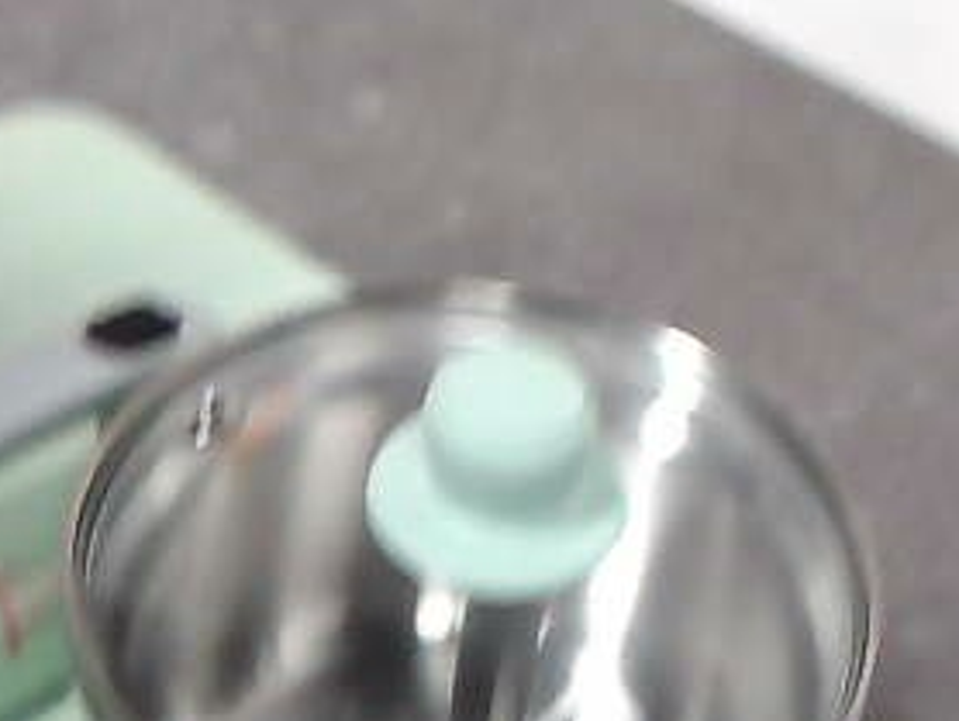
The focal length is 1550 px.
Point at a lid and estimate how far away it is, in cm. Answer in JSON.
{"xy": [412, 688], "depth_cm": 34.7}
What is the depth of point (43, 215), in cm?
44.7
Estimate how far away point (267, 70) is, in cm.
68.9
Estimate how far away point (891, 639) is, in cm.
51.4
